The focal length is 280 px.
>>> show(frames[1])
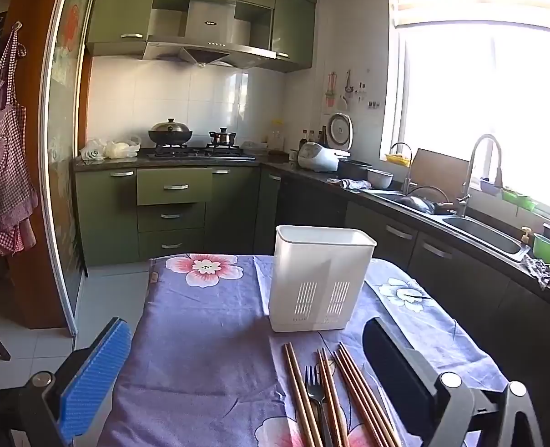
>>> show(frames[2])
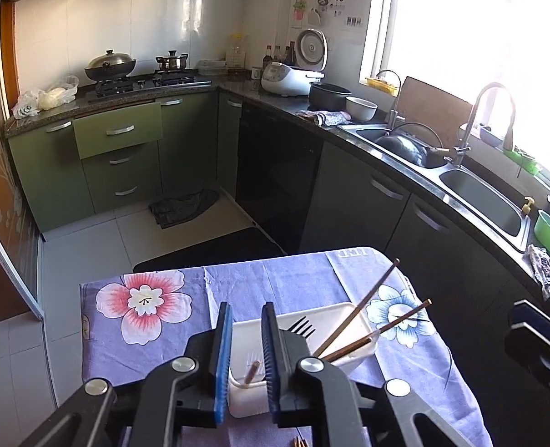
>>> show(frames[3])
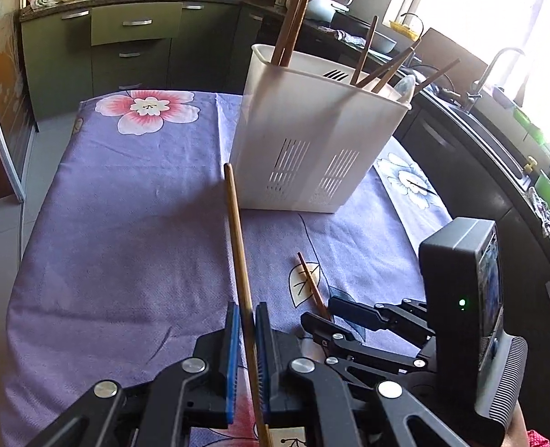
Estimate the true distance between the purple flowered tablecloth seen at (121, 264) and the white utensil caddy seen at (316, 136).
approximately 198 mm
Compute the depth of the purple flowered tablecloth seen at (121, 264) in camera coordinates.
approximately 210 mm
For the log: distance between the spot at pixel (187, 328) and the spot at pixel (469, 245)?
approximately 193 mm
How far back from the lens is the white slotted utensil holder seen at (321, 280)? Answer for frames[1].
approximately 387 mm
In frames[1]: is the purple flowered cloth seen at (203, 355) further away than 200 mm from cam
yes
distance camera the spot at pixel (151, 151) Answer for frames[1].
approximately 1908 mm
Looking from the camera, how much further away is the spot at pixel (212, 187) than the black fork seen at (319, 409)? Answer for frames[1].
approximately 1545 mm
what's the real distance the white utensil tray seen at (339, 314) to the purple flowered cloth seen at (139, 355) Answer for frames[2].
approximately 285 mm
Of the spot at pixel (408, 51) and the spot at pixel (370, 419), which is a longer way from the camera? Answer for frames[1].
the spot at pixel (408, 51)
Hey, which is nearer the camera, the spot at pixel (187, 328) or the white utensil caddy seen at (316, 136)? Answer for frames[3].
the spot at pixel (187, 328)
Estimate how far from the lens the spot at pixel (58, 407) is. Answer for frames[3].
approximately 119 mm
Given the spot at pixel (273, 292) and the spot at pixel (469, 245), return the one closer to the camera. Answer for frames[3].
the spot at pixel (469, 245)
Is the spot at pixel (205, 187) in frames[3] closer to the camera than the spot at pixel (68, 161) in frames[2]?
yes
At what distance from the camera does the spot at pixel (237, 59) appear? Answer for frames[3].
approximately 1494 mm
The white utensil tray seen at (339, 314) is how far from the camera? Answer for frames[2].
approximately 270 mm
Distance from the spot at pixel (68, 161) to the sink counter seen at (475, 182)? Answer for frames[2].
approximately 1958 mm
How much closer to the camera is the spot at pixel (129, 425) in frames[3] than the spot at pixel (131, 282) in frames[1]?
1600 mm
